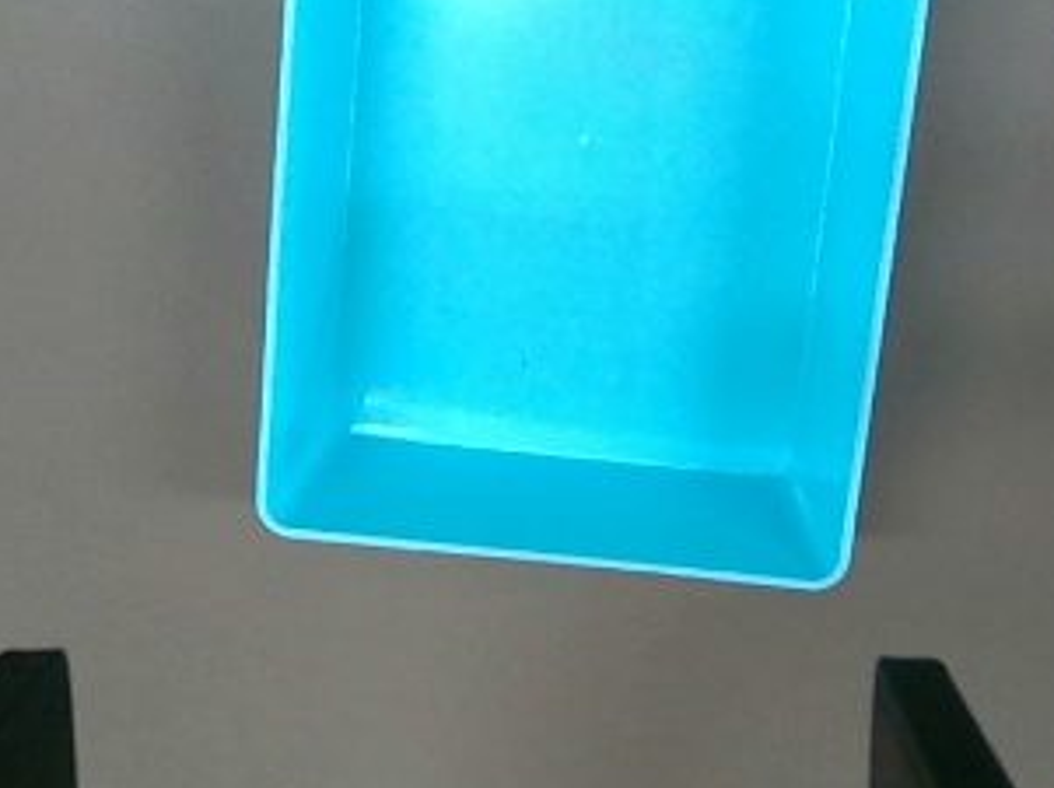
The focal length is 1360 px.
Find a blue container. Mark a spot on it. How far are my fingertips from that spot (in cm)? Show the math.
Where the fingertips would meet: pixel (472, 734), depth: about 16.4 cm
Blue container: pixel (604, 15), depth: about 61.2 cm
Forward = object depth - fingertip depth = 61.2 - 16.4 = 44.8 cm
Right of the fingertips: about 3.1 cm
Down from the fingertips: about -15.5 cm
Straight-line distance = sqrt(forward^2 + right^2 + down^2) = sqrt(44.8^2 + 3.1^2 + (-15.5)^2) = 47.5 cm
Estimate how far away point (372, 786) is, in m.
0.68
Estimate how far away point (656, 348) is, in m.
0.64
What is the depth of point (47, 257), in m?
0.64
